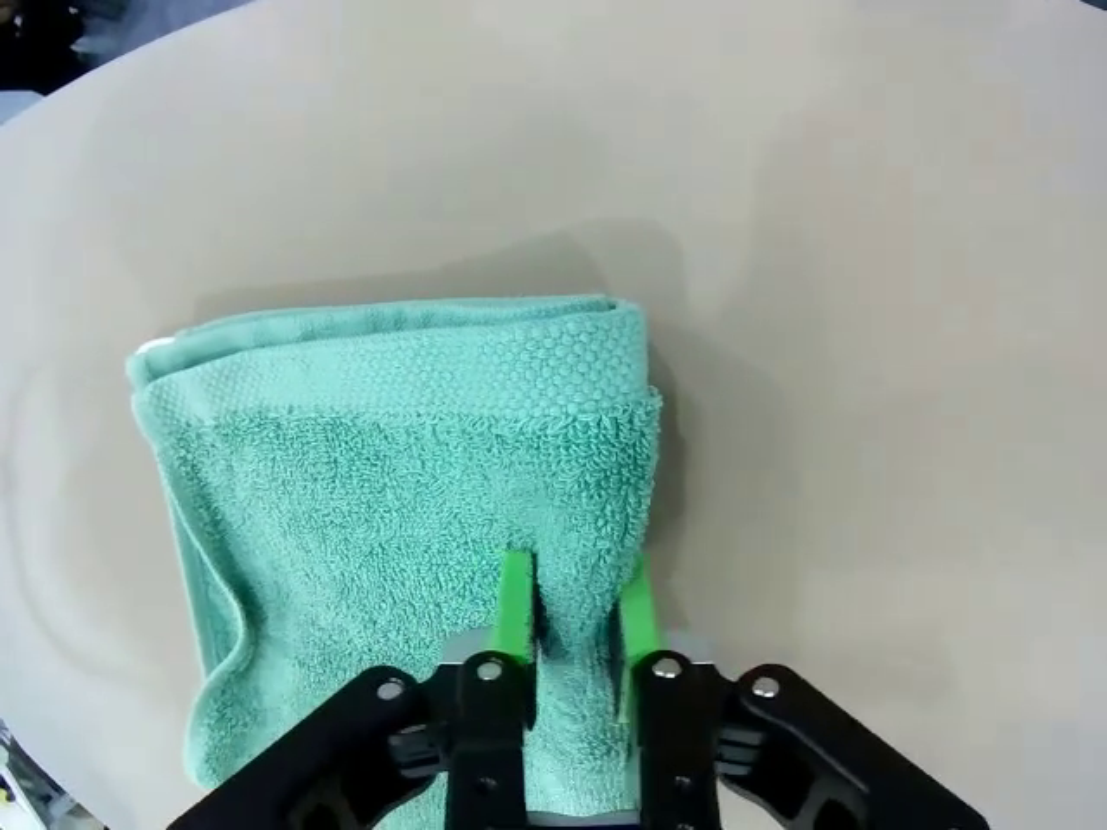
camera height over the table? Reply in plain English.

The camera is 15.4 cm above the table.

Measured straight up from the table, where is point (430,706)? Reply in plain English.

Relative to the table, the height of point (430,706) is 8.3 cm.

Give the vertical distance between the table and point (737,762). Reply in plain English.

Point (737,762) is 7.2 cm above the table.

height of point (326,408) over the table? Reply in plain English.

Point (326,408) is 2.8 cm above the table.

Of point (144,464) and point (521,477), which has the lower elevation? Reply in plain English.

The one that's lower is point (144,464).

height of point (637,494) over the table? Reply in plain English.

Measured up from the table, point (637,494) is at 3.3 cm.

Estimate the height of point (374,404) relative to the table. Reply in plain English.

Relative to the table, the height of point (374,404) is 2.9 cm.

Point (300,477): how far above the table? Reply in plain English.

Relative to the table, the height of point (300,477) is 2.8 cm.

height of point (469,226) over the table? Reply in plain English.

Relative to the table, the height of point (469,226) is 0.0 cm.

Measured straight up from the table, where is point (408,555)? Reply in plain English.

Relative to the table, the height of point (408,555) is 2.6 cm.

